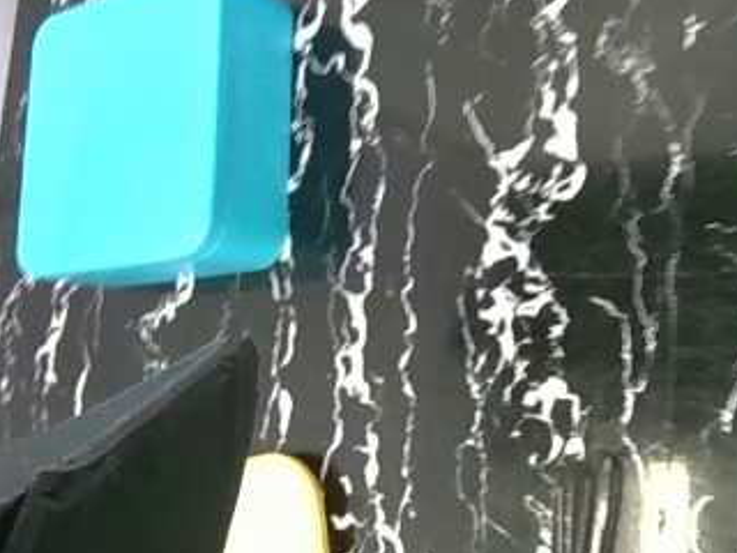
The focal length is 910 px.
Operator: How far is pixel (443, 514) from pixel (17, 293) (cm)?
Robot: 42.5 centimetres
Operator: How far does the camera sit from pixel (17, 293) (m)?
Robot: 0.755 metres
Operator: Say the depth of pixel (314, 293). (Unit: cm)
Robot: 56.3 centimetres
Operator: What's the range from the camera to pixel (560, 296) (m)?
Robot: 0.458 metres
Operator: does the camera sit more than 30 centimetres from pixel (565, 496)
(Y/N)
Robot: Y
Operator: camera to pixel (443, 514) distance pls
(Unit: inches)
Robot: 19.2 inches
